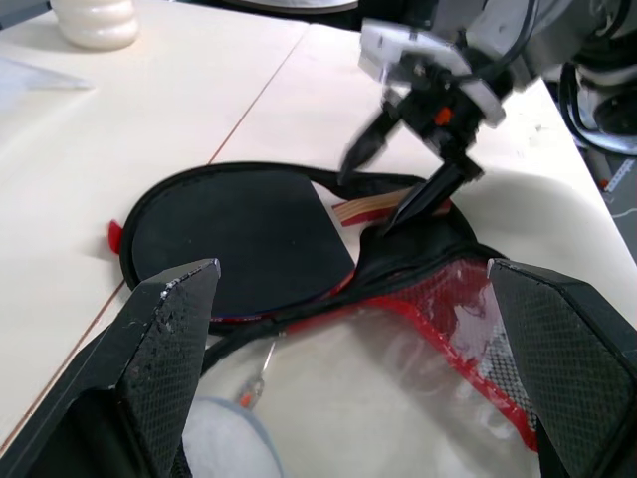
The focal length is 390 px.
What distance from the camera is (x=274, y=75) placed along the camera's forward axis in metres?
0.523

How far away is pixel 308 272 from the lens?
276 millimetres

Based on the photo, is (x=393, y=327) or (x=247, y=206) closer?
(x=393, y=327)

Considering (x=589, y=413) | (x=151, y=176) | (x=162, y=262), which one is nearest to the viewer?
(x=589, y=413)

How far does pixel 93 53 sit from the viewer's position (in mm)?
521

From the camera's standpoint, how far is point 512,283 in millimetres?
90

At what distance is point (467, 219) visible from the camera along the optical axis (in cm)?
34.5

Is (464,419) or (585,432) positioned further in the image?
(464,419)

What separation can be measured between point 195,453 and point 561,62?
316 millimetres

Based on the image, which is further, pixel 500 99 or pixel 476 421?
pixel 500 99

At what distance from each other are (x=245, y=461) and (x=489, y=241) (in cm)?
26.4

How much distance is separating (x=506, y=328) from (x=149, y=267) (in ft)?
0.770

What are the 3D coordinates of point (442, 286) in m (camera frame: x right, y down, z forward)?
(0.088, 0.031, 0.275)

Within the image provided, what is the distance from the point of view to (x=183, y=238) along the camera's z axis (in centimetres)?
29.0

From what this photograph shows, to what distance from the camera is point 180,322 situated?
0.251 feet

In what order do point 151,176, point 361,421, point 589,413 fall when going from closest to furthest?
point 589,413 → point 361,421 → point 151,176

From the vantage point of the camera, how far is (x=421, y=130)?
0.936 ft

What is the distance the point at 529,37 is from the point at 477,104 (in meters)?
0.048

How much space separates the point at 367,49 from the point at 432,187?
112mm

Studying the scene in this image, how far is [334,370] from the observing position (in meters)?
0.233

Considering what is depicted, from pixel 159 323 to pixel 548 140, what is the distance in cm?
53.9

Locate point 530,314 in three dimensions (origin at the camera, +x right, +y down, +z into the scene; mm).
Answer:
(45, 15, 82)

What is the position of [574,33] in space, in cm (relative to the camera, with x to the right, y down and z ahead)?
(16.8, -13.6, 24.9)
